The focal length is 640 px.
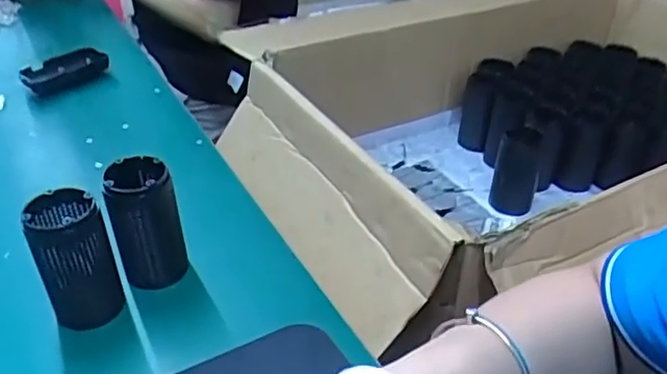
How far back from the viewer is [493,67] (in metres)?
0.942

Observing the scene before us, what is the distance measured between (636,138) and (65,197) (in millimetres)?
674

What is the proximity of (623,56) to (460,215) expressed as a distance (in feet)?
1.502

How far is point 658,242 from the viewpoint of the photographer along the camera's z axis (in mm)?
333

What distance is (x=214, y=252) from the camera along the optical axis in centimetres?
58.4

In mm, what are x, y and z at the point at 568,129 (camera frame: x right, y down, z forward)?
(303, -74, 816)

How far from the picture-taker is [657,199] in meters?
0.569

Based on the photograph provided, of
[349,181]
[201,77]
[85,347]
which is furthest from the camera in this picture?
[201,77]

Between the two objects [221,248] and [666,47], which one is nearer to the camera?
[221,248]

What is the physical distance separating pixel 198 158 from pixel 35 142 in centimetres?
21.9

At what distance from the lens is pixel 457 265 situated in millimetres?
506

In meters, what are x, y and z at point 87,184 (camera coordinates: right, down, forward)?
(-0.270, -0.003, 0.704)

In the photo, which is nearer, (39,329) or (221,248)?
(39,329)

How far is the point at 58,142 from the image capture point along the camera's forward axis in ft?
2.500

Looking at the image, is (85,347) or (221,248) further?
(221,248)

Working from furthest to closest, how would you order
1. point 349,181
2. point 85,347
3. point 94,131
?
1. point 94,131
2. point 349,181
3. point 85,347

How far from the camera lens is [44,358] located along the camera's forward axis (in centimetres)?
48.8

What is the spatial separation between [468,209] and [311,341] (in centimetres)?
38.1

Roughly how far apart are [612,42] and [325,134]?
702 millimetres

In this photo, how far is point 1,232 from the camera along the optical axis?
0.610m

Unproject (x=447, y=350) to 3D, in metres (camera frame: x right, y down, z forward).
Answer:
(0.053, 0.075, 0.290)

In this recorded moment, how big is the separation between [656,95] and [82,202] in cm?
76.5

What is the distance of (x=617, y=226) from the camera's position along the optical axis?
541mm
